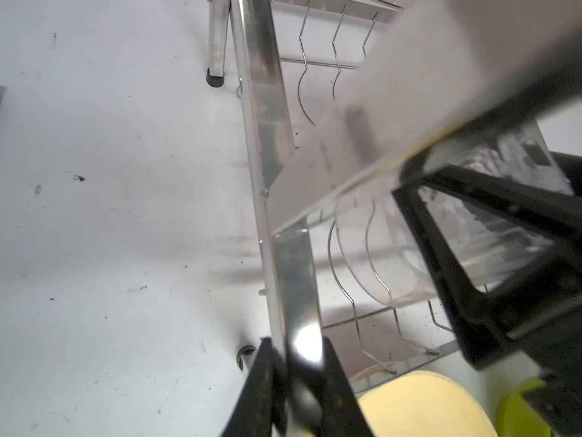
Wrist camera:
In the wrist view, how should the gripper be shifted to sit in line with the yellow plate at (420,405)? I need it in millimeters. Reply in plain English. In the plane perpendicular to the gripper's axis, the tool must move to align with the yellow plate at (420,405) by 101 mm to the right and 140 mm down.
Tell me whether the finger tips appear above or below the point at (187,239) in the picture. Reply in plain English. In the picture, the finger tips are below the point at (187,239).
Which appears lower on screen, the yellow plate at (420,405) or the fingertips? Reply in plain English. The yellow plate at (420,405) is lower in the picture.
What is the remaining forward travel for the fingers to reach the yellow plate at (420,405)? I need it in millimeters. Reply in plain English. Ignoring sideways offset, the yellow plate at (420,405) is ahead of the fingertips along the gripper's axis by 53 mm.
